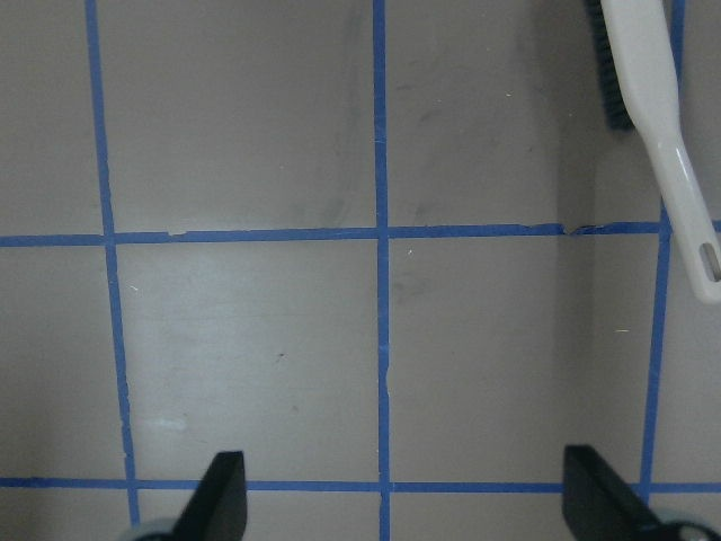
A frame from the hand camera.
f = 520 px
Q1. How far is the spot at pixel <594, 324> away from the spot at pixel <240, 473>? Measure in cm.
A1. 40.4

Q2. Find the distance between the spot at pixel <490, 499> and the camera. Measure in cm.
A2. 49.7

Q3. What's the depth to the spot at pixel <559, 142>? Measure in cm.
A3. 44.2

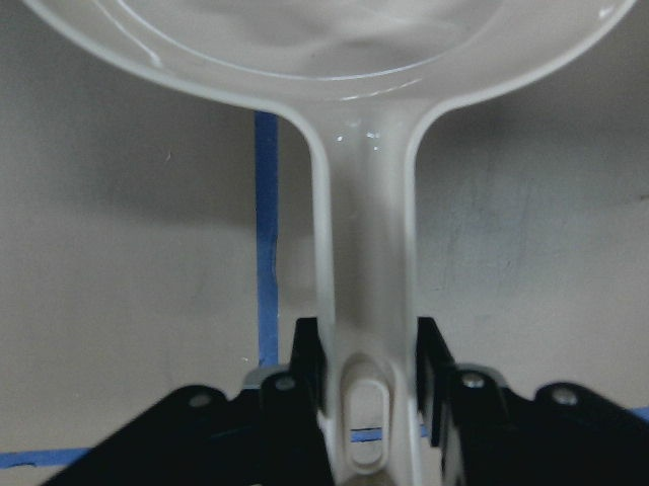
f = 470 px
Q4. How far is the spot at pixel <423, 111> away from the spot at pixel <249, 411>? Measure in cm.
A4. 10.0

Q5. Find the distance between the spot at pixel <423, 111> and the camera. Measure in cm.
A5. 14.5

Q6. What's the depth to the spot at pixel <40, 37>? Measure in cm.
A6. 18.6

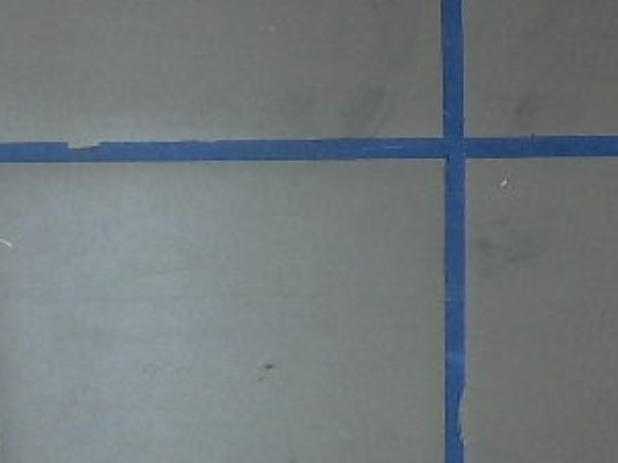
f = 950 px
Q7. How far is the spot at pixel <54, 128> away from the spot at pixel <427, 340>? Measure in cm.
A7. 21.2

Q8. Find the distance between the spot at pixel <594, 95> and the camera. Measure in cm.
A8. 43.3

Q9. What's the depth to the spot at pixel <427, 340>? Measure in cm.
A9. 47.0

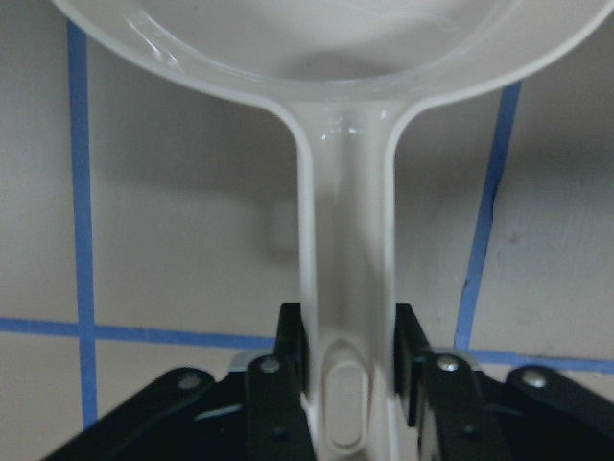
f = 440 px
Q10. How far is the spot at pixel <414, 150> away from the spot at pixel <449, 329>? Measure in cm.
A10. 11.7

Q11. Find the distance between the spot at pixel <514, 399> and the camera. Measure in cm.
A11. 10.0

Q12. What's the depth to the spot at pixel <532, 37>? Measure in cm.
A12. 15.6

